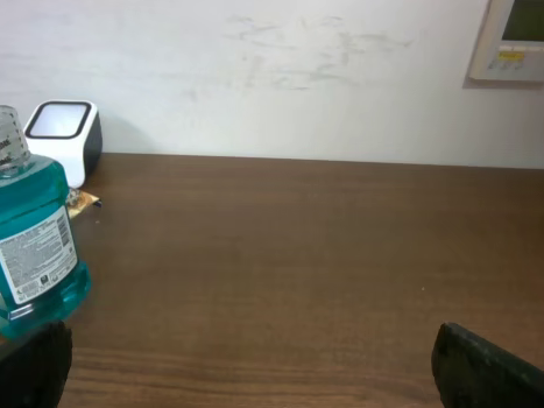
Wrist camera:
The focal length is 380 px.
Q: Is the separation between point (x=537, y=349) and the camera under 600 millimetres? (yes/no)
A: Yes
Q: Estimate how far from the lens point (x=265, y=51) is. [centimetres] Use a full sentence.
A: Point (x=265, y=51) sits 55.7 centimetres from the camera.
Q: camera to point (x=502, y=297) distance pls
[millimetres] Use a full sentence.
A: Point (x=502, y=297) sits 376 millimetres from the camera.
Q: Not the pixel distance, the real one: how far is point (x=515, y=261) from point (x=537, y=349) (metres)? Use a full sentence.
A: The direct distance between point (x=515, y=261) and point (x=537, y=349) works out to 0.130 metres.
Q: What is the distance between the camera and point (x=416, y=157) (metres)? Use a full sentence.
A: The z-distance from the camera to point (x=416, y=157) is 0.661 metres.
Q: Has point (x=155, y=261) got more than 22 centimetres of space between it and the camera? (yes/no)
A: Yes
